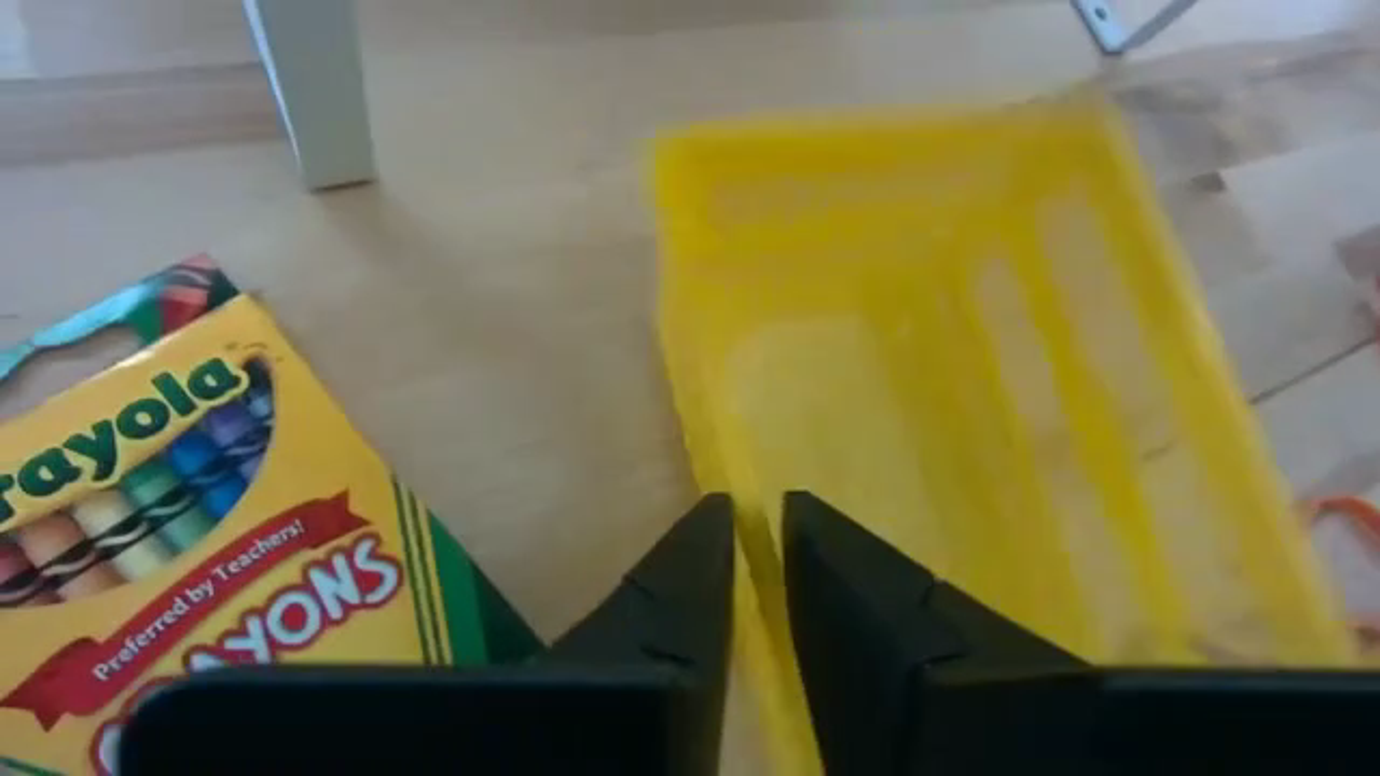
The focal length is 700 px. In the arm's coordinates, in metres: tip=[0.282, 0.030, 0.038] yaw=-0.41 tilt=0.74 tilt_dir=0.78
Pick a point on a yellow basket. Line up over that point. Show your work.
Yellow basket: at (945, 363)
Spot straight below the gripper: (660, 552)
Offset right in the image ~ 0.081 m
Offset up in the image ~ 0.055 m
Image right, in the arm's axes = (cos(yaw), sin(yaw)) = (cos(-0.41), sin(-0.41)) = (0.917, -0.399)
Image up, in the arm's axes = (-sin(yaw), cos(yaw)) = (0.399, 0.917)
Move = offset right * image right + offset up * image up = 0.081 * (0.917, -0.399) + 0.055 * (0.399, 0.917) = (0.096, 0.018) m
Target = tip + move = (0.282, 0.030) + (0.096, 0.018) = (0.378, 0.048) m
Length of the move = sqrt(0.096**2 + 0.018**2) = 0.098 m
Lined up before moving (within 0.02 m)? 0.098 >= 0.02, so no
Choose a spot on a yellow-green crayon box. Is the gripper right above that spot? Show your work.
Yellow-green crayon box: at (223, 539)
Spot straight below the gripper: (660, 552)
Offset right in the image ~ -0.084 m
Offset up in the image ~ -0.002 m
Image right, in the arm's axes = (cos(yaw), sin(yaw)) = (cos(-0.41), sin(-0.41)) = (0.917, -0.399)
Image up, in the arm's axes = (-sin(yaw), cos(yaw)) = (0.399, 0.917)
Move = offset right * image right + offset up * image up = -0.084 * (0.917, -0.399) + (-0.002) * (0.399, 0.917) = (-0.078, 0.032) m
Target = tip + move = (0.282, 0.030) + (-0.078, 0.032) = (0.204, 0.062) m
Length of the move = sqrt((-0.078)**2 + 0.032**2) = 0.084 m
Lined up (within 0.02 m)? 0.084 >= 0.02, so no
